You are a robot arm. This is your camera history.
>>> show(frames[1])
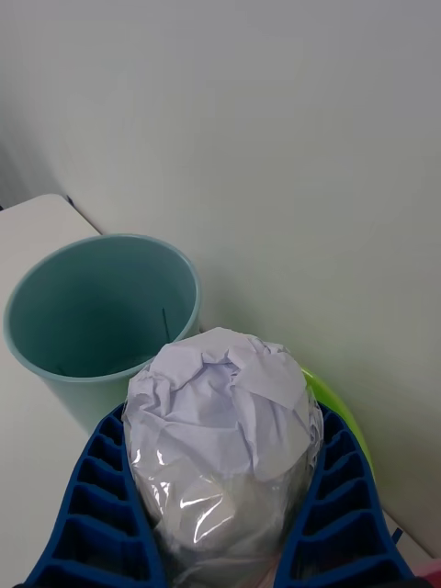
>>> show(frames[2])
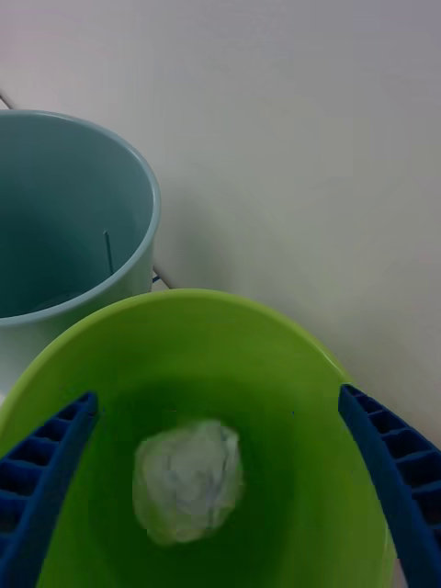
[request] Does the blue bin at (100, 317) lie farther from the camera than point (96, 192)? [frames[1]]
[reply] Nope
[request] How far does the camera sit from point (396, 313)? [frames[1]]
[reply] 0.266 meters
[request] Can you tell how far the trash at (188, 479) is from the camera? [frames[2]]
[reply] 0.263 meters
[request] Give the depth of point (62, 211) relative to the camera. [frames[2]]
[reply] 0.321 meters
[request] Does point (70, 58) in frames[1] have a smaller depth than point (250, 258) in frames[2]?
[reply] Nope
